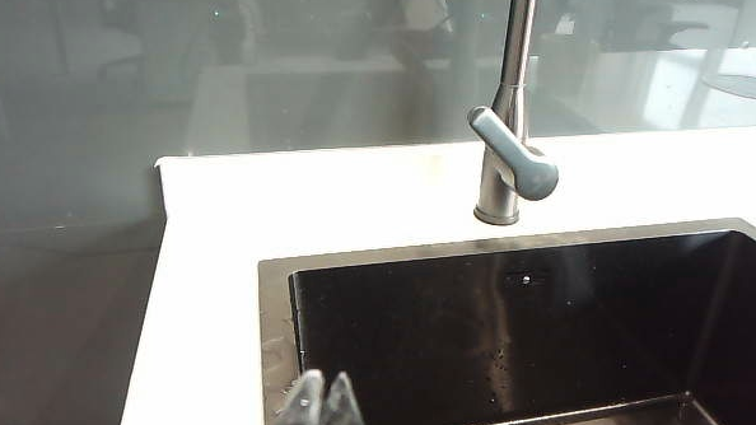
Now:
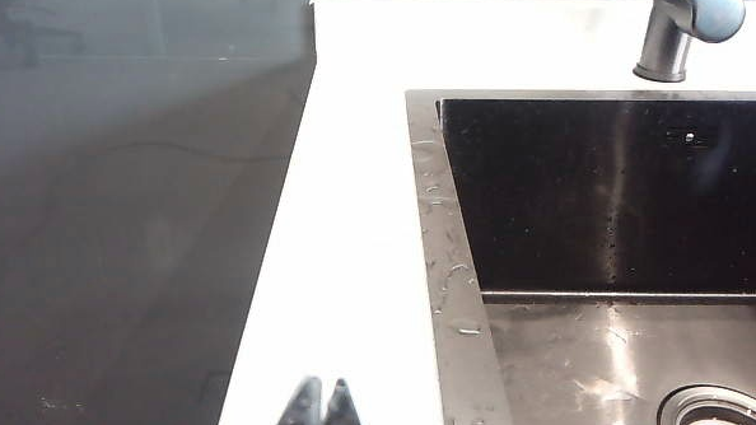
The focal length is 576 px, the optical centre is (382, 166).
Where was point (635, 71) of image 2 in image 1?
[475, 214]
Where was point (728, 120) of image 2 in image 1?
[557, 262]
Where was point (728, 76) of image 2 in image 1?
[555, 210]
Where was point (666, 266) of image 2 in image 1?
[523, 394]
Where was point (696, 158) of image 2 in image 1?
[537, 297]
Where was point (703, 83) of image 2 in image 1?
[535, 223]
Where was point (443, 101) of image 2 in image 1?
[296, 273]
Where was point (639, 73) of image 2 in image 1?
[478, 215]
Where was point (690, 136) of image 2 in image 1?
[527, 279]
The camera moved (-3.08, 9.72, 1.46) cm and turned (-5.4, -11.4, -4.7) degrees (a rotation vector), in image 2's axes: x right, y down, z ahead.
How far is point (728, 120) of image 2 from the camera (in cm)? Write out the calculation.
Match in image 1: (557, 262)
Lens distortion: small
Corrected for the turn = (557, 262) rotated by (5.4, 11.4, 4.7) degrees = (682, 232)
Parallax in y = 232 - 120 = 112 px
Pixels from centre = 232 - 166 = 66 px
Depth = (focal length · move down - pixels from centre · move ahead) / parallax = (576 · 9.72 - 66 · 1.46) / 112 = (5598.72 - 96.36) / 112 = 5502.36 / 112 = 49.1 cm
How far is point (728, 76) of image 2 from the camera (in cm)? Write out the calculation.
Match in image 1: (555, 210)
Lens distortion: small
Corrected for the turn = (555, 210) rotated by (5.4, 11.4, 4.7) degrees = (686, 177)
Parallax in y = 177 - 76 = 101 px
Pixels from centre = 177 - 166 = 11 px
Depth = (focal length · move down - pixels from centre · move ahead) / parallax = (576 · 9.72 - 11 · 1.46) / 101 = (5598.72 - 16.06) / 101 = 5582.66 / 101 = 55.3 cm
